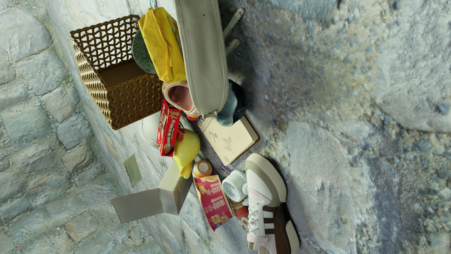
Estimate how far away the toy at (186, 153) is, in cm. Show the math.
Edge pixels: (190, 130), (181, 176)
Physical span ≈ 15.6 cm
Span in pixels = √((190 − 181)² + (176 − 130)²) = 47 px
Focal length ≈ 320 px
Distance = focal length × physical span ÷ span in pixels = 320 × 15.6 ÷ 47 = 106.2 cm
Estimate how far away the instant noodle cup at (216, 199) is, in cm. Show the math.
Edge pixels: (194, 177), (215, 230)
Physical span ≈ 17.6 cm
Span in pixels = √((215 − 194)² + (230 − 177)²) = 57 px
Distance = focal length × physical span ÷ span in pixels = 320 × 17.6 ÷ 57 = 98.8 cm
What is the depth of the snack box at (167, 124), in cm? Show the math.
Edge pixels: (172, 106), (163, 156)
Physical span ≈ 15.8 cm
Span in pixels = √((172 − 163)² + (156 − 106)²) = 51 px
Distance = focal length × physical span ÷ span in pixels = 320 × 15.8 ÷ 51 = 99.1 cm
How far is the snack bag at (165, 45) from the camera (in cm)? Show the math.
Edge pixels: (151, 7), (176, 82)
Physical span ≈ 18.6 cm
Span in pixels = √((176 − 151)² + (82 − 7)²) = 79 px
Distance = focal length × physical span ÷ span in pixels = 320 × 18.6 ÷ 79 = 75.3 cm
